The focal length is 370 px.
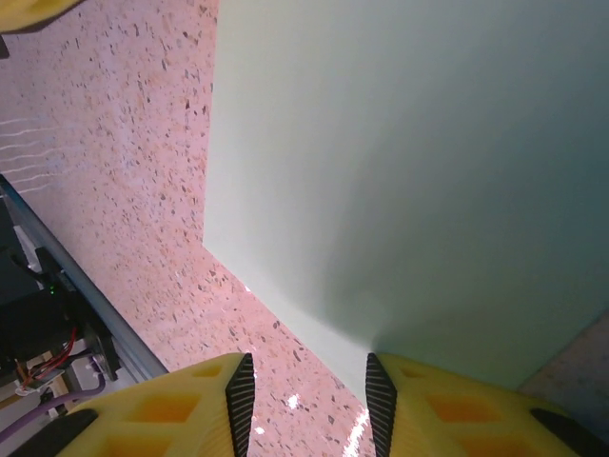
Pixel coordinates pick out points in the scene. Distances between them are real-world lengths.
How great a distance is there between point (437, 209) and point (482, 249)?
0.010 meters

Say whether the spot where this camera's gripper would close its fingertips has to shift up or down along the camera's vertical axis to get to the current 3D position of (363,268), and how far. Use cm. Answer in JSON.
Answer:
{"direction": "up", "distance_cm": 2.6}

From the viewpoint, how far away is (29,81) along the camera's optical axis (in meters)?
0.233

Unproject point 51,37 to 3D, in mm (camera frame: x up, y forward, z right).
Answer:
(93, 176, -121)

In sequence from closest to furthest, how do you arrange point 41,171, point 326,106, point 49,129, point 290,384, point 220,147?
point 326,106 < point 220,147 < point 290,384 < point 49,129 < point 41,171

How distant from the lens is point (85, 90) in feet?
0.557

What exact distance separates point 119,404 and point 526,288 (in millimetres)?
72

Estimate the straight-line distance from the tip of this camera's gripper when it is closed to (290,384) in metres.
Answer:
0.040

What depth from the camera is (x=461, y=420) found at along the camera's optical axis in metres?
0.067

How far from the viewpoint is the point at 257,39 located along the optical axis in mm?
83

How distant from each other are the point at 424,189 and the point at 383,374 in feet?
0.129

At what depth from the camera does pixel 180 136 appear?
0.122m

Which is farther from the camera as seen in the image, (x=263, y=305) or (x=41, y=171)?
(x=41, y=171)

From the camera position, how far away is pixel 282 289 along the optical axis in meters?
0.111

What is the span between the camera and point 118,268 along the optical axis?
9.35 inches

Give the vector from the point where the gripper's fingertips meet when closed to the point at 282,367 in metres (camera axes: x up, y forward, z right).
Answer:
(-0.012, 0.035, -0.010)

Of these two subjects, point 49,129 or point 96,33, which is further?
point 49,129

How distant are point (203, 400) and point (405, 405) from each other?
36 mm

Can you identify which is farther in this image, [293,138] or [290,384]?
[290,384]

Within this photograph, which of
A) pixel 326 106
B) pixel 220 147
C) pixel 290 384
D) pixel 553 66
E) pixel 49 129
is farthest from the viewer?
pixel 49 129

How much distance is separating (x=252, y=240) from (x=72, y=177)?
0.189 m

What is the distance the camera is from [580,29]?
0.045 metres

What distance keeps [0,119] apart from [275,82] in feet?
1.324

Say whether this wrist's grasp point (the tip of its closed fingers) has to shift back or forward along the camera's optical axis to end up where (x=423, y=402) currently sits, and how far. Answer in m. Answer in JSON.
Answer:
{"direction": "back", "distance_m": 0.028}

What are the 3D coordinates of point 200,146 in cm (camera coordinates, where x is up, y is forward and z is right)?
(2.7, 11.5, -3.3)

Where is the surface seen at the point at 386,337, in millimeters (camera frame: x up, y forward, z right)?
(-25, 87, 19)

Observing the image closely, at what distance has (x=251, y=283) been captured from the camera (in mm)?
123
